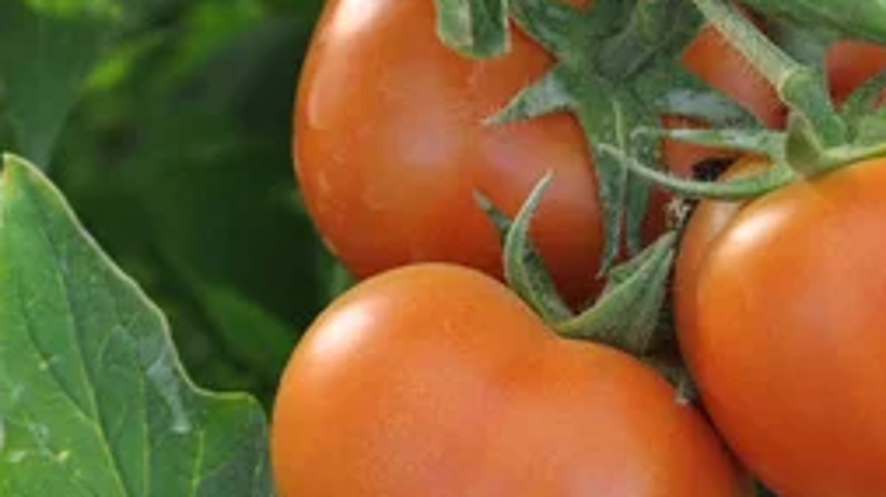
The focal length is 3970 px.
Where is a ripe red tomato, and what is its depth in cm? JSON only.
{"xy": [439, 106], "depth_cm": 59.7}
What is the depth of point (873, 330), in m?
0.55
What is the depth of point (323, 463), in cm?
58.1
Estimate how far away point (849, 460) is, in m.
0.56
